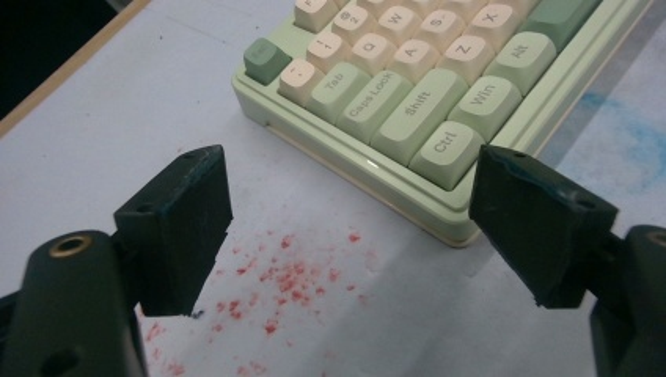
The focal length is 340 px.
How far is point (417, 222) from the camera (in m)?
0.135
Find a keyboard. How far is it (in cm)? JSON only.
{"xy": [390, 82], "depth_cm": 13.8}
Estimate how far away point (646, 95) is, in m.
0.130
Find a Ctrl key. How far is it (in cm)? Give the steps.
Location: (446, 154)
Edges: (429, 177), (468, 128)
Size in the image = sqrt((468 - 429)**2 + (177 - 128)**2) = 63 px
Physical size ~ 2.2 cm
Distance from the camera = focal length * physical size / size in the image = 340 * 2.2 / 63 = 11.9 cm
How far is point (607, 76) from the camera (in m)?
0.139
